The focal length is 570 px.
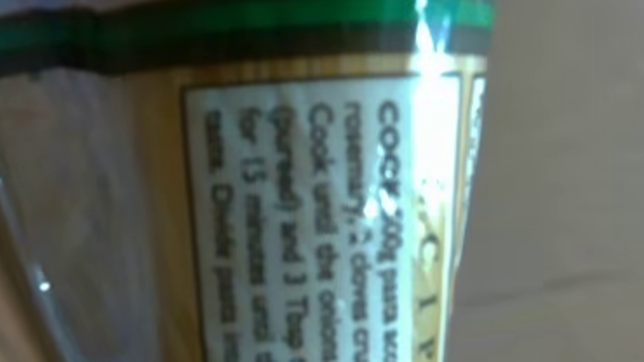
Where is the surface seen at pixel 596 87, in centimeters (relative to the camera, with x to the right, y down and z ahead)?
(9.0, -3.0, 18.9)

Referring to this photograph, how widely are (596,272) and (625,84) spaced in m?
0.066

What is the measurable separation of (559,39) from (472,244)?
0.076 metres

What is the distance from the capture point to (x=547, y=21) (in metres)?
0.187

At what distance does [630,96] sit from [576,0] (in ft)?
0.118

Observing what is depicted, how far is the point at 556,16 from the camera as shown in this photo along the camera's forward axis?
18.6 centimetres

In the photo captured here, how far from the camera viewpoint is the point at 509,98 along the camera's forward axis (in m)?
0.194

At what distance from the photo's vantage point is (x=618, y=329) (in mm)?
206

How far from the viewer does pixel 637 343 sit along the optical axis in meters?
0.206

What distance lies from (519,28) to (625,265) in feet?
0.302

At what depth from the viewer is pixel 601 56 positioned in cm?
18.7

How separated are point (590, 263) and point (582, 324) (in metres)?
0.024

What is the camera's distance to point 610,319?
20.6cm

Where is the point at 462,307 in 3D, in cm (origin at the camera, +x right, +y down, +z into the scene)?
(5.4, 4.9, 21.4)

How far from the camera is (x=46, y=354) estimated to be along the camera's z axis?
0.227m

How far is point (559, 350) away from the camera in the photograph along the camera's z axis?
0.212 m

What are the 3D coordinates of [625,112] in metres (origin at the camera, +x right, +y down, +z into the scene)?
(0.101, -0.023, 0.189)
